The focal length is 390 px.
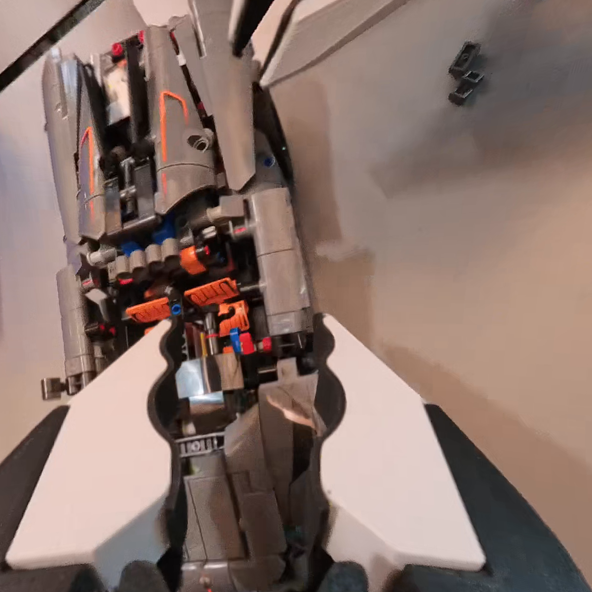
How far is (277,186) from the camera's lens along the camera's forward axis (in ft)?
0.59

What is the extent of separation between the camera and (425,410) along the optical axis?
0.300 feet

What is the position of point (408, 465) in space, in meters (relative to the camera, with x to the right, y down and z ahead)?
(0.022, 0.034, 0.075)

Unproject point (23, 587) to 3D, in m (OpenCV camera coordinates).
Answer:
(-0.040, 0.042, 0.046)

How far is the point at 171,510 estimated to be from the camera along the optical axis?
0.06 metres

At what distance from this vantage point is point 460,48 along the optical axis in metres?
0.24

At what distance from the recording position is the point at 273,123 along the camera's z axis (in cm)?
20.7

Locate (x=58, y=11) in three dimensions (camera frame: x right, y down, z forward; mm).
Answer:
(-205, -237, 355)

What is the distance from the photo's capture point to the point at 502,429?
0.17 meters

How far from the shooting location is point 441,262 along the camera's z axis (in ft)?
0.67

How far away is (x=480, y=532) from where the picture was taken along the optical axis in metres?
0.06

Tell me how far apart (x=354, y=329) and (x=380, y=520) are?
14.0cm

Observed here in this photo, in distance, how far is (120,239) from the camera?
174 millimetres
